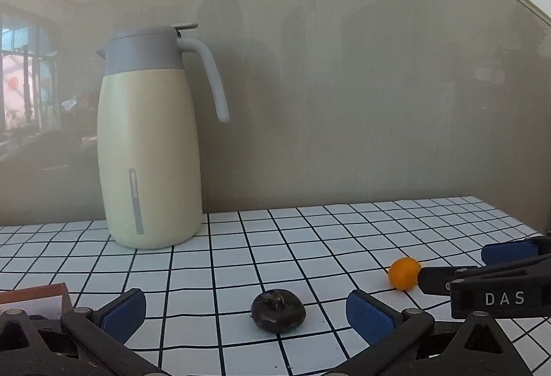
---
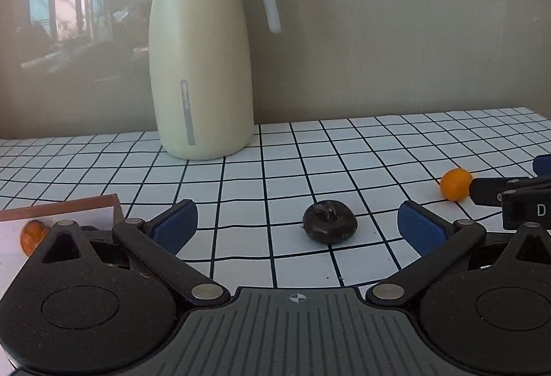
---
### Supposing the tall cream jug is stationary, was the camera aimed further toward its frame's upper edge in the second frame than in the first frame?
no

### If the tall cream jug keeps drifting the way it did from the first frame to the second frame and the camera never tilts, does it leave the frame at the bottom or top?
top

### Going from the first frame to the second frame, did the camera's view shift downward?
yes

